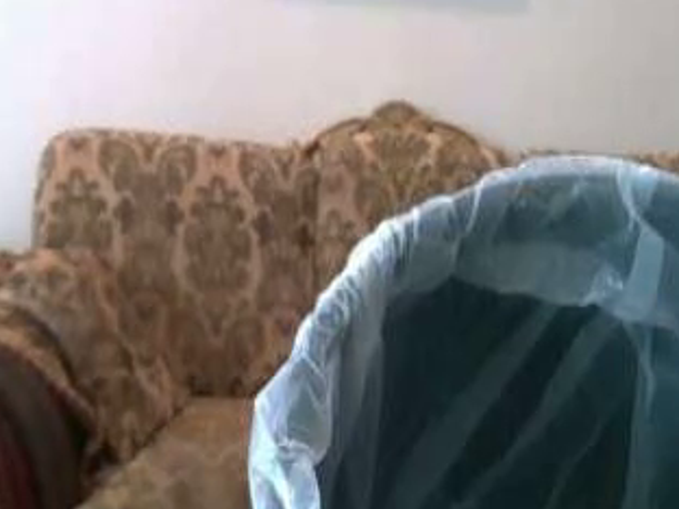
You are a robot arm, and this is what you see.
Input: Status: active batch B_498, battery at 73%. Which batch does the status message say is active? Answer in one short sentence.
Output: The active batch is B_498.
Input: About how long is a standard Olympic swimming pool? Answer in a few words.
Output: 50 metres
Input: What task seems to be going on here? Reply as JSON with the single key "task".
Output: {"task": "putting something into a lined bin, or handling its liner"}
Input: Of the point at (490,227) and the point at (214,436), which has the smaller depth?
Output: the point at (490,227)
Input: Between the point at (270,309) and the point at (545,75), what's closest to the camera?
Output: the point at (270,309)
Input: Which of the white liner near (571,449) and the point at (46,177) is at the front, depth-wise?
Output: the white liner near (571,449)
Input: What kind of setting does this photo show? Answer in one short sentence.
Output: It shows an indoor room with a patterned sofa against a pale wall.
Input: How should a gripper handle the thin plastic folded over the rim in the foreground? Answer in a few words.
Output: Gently, without tearing or snagging it.
